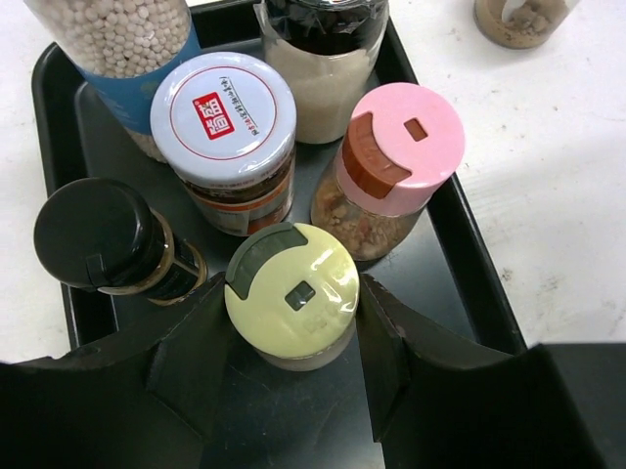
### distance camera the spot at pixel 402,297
I'd estimate 0.241 m.

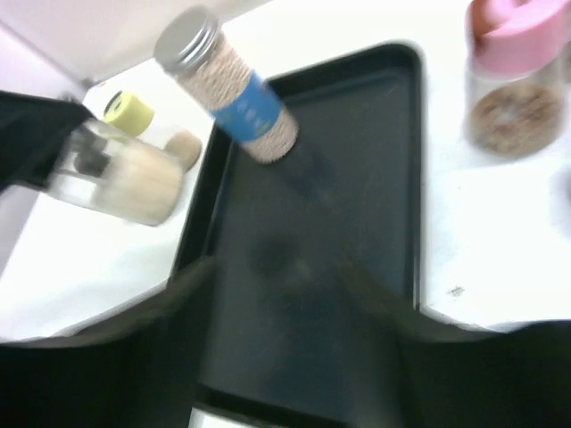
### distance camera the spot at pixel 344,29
I'd estimate 0.412 m.

